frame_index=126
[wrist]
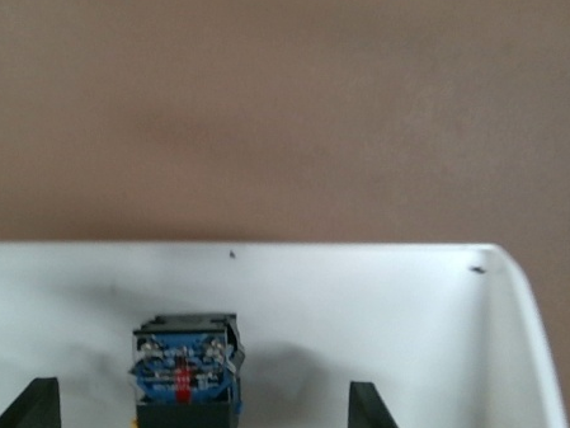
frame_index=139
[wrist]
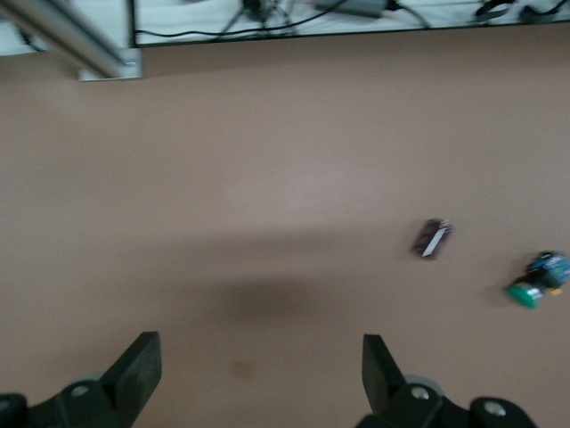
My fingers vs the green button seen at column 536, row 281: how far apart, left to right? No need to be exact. To be in line with the green button seen at column 536, row 281, the fingertips should slide 34 cm to the right.
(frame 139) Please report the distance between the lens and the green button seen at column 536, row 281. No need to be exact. The depth at the green button seen at column 536, row 281 is 45 cm.
